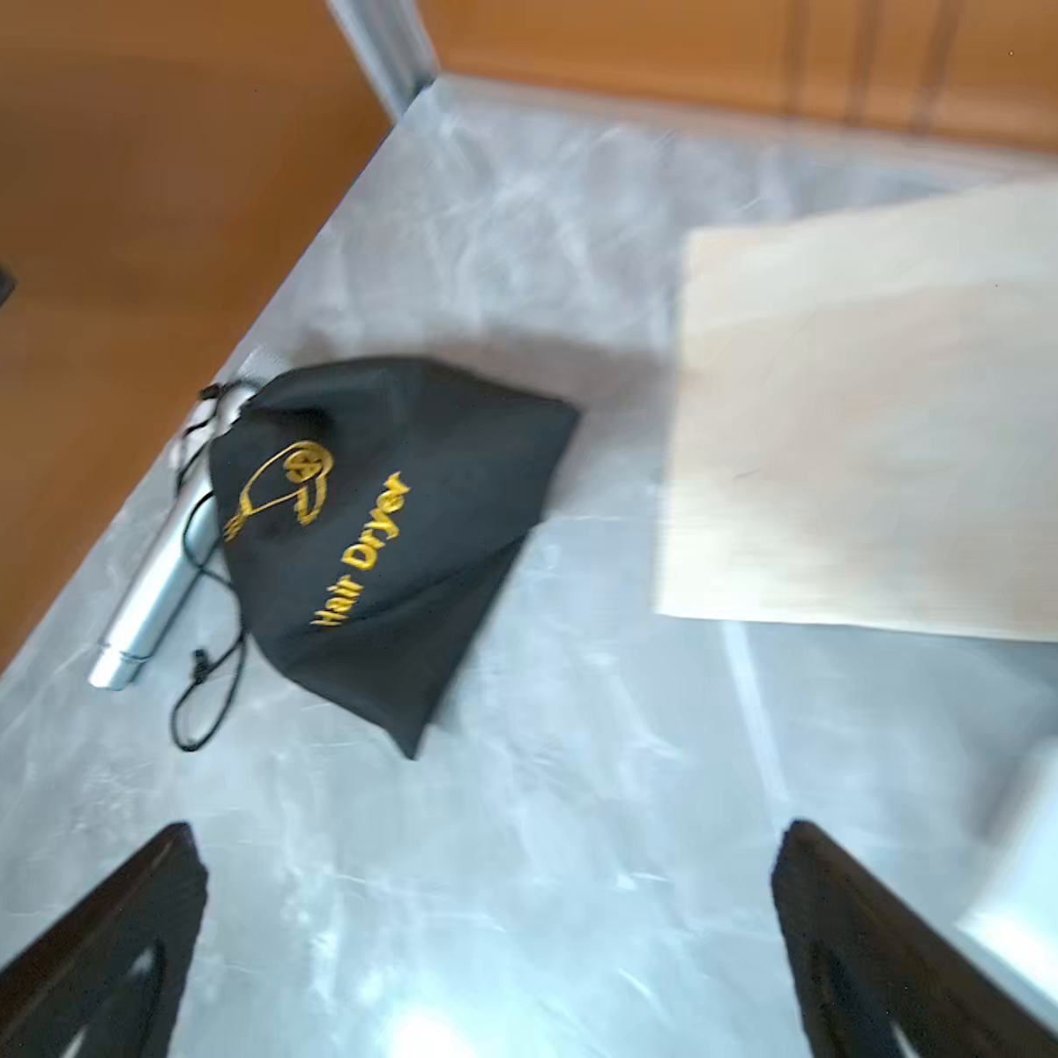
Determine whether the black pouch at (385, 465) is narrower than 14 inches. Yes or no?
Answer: Yes.
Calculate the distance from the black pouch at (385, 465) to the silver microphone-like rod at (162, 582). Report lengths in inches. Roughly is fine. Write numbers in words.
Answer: Eight inches.
